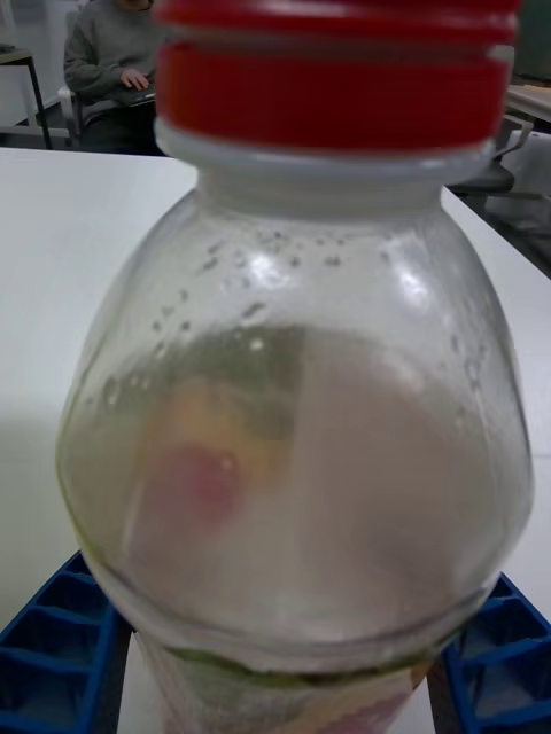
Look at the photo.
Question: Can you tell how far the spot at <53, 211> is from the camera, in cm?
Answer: Roughly 50.7 cm from the viewpoint.

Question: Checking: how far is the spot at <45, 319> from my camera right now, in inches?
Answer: About 13.5 in.

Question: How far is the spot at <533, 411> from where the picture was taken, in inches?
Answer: Around 11.3 in.

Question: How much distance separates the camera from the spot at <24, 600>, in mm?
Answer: It's about 185 mm away.

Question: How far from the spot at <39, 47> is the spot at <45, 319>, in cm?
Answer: Just about 438.8 cm.

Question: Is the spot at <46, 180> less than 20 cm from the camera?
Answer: No.

